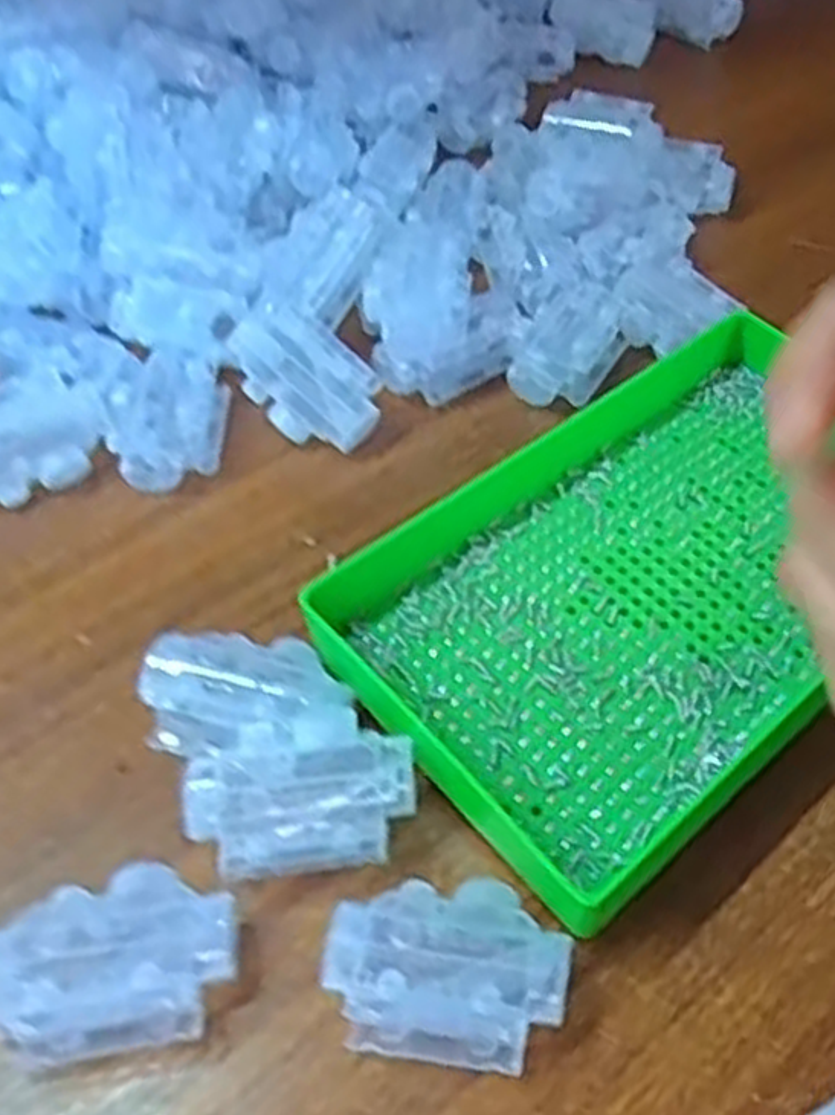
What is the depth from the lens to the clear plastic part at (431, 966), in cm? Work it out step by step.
Opposite edges: (321, 977), (570, 977)
Physical size across the line of sight ≈ 7.3 cm
Size in the image = 570 - 321 = 249 px
Focal length ≈ 1100 px
Distance from the camera = focal length · physical size / size in the image = 1100 · 7.3 / 249 = 32.2 cm
